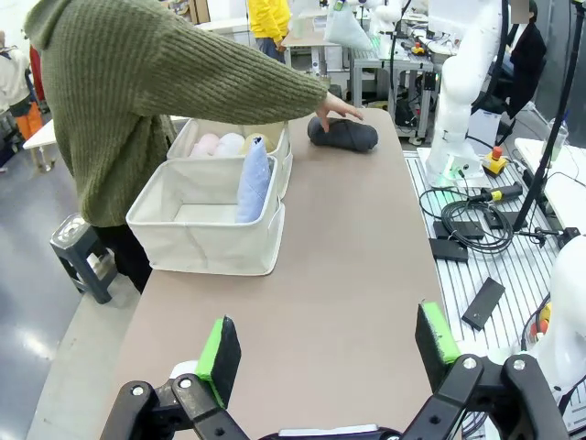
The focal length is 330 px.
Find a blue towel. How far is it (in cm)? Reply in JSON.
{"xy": [255, 179], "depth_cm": 64.5}
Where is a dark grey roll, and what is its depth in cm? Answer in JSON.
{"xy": [349, 135], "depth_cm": 91.7}
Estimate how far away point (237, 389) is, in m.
0.485
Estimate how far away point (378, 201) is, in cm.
78.2
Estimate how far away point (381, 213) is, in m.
0.754
